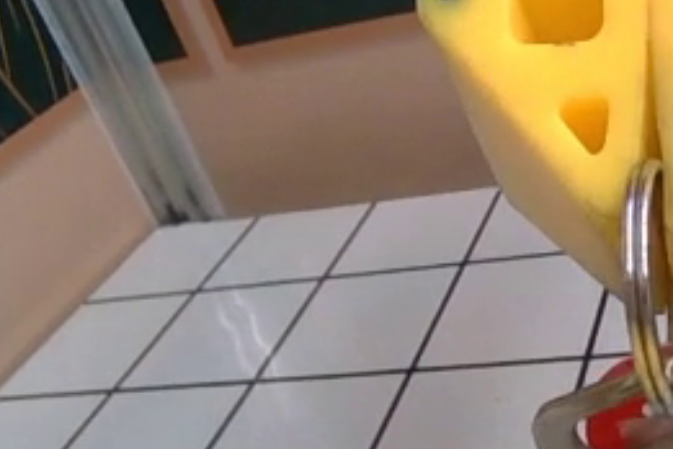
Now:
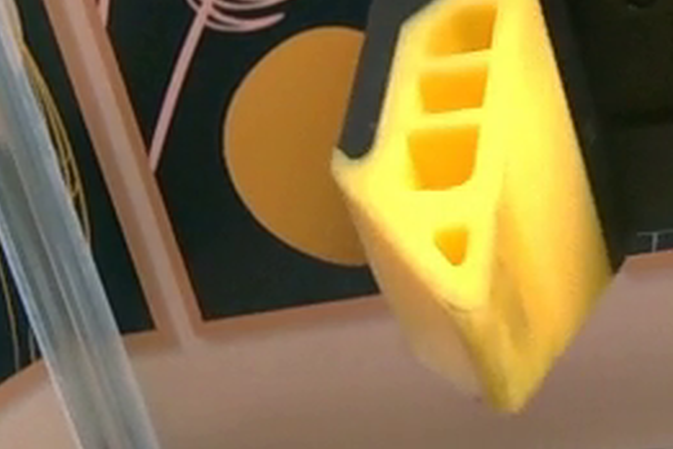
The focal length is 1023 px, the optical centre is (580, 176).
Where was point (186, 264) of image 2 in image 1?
out of view
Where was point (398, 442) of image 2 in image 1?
[438, 160]
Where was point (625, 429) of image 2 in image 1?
hidden
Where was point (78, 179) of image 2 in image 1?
out of view
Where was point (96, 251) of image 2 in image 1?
out of view
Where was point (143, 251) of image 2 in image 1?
out of view
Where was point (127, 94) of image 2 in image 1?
out of view
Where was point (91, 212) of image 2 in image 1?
out of view
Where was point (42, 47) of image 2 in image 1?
out of view
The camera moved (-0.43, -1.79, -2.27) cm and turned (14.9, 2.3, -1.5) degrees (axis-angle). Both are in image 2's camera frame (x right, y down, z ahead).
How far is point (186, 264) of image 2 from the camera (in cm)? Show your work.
Same point in image 1: out of view, so can't triangulate
Depth by eye ≈ 80.2 cm
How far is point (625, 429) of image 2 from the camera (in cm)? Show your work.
Same point in image 1: hidden, so can't triangulate
Depth by eye ≈ 76.6 cm
